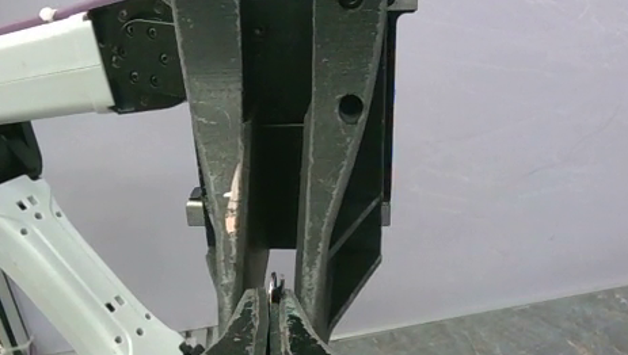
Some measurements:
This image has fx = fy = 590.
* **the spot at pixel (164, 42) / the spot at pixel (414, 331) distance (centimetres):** 52.6
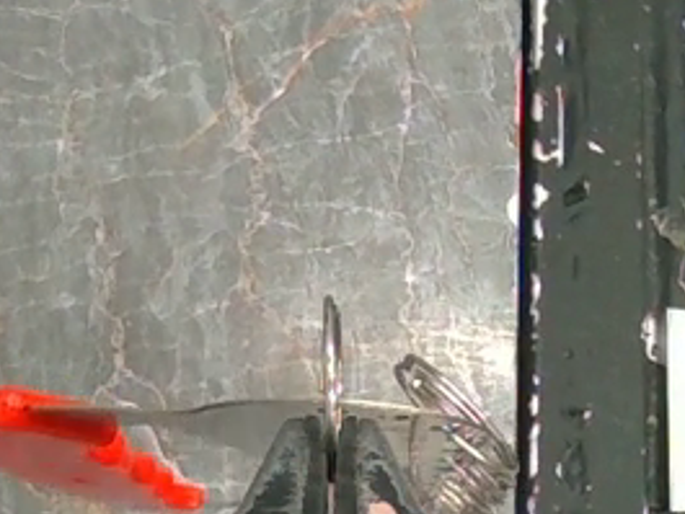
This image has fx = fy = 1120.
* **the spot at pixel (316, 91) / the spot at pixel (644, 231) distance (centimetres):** 12.5
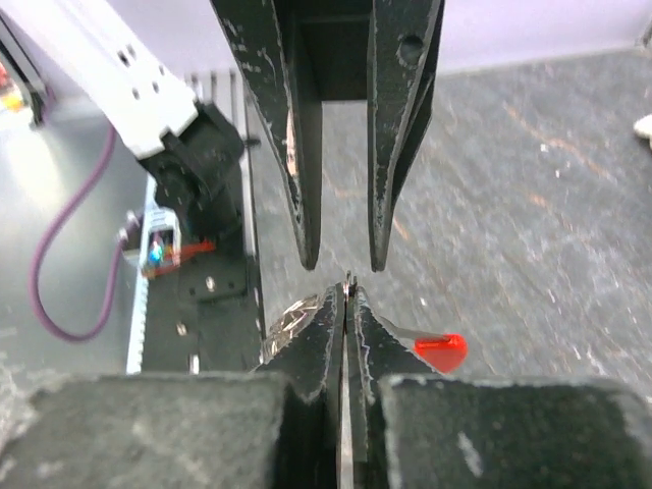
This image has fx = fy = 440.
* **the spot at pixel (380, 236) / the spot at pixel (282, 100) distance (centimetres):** 5.9
